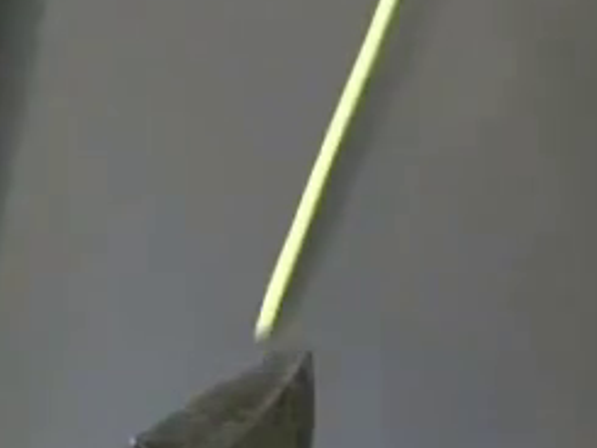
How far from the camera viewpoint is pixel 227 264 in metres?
0.24

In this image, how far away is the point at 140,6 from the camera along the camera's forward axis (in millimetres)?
250

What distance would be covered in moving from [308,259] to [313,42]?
65mm

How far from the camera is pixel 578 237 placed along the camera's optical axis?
22.4cm

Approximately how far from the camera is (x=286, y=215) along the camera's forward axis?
23.7cm

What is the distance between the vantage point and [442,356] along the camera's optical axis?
0.23 metres

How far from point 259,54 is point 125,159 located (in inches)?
1.99

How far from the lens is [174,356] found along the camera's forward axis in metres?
0.24

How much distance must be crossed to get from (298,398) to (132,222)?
0.523ft

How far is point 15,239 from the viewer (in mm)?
248

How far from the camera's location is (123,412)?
0.24m

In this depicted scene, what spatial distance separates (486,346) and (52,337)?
0.13 meters

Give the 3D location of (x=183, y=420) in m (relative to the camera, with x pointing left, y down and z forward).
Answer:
(0.011, 0.020, 0.082)

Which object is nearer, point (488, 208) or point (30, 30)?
point (488, 208)

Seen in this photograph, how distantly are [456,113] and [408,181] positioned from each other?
25 millimetres

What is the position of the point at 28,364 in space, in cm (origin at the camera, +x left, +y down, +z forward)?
(7.7, 4.1, 24.3)

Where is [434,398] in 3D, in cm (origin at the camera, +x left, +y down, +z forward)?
(-4.0, 5.1, 22.5)

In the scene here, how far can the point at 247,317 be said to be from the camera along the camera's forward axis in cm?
23.6

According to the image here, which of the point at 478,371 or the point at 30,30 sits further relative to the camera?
the point at 30,30

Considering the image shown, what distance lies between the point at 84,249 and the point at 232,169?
0.162 feet
